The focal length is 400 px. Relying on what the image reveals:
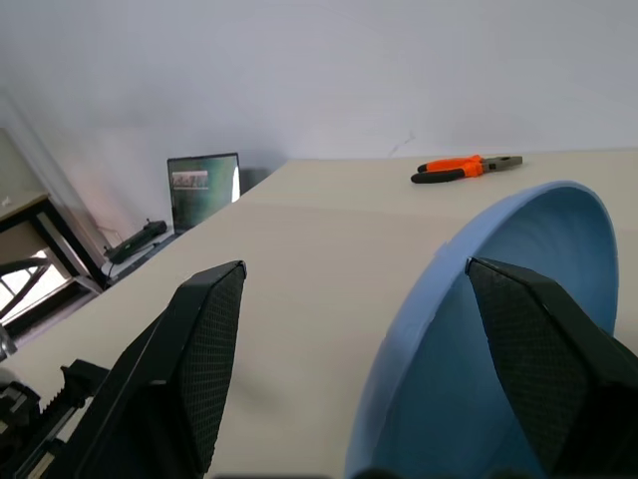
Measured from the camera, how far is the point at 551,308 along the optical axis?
0.231ft

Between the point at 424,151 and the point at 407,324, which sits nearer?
the point at 407,324

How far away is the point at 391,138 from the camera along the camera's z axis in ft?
2.277

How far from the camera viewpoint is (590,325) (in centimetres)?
6.7

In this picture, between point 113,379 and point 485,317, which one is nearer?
point 113,379

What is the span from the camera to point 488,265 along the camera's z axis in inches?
3.68

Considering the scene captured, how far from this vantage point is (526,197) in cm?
12.9

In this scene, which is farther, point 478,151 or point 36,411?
point 478,151

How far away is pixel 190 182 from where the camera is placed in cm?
101.1

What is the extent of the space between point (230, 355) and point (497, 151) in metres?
0.605

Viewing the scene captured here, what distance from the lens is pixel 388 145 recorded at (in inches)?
27.82

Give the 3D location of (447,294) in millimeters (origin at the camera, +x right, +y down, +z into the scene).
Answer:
(34, 14, 102)

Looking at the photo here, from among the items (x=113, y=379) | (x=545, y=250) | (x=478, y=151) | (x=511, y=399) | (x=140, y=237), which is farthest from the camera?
(x=140, y=237)

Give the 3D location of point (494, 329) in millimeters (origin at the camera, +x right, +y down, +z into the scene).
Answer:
(41, 21, 89)

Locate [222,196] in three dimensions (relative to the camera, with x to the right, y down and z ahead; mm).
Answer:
(-222, -104, 953)

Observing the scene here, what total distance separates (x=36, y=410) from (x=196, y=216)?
840mm

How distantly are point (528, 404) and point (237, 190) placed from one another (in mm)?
886

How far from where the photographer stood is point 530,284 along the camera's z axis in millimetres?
77

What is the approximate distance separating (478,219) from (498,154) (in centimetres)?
53.9

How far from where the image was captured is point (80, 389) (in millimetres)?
215

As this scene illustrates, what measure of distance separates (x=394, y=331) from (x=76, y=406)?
205mm

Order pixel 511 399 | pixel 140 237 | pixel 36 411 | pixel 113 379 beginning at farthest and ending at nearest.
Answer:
1. pixel 140 237
2. pixel 36 411
3. pixel 511 399
4. pixel 113 379
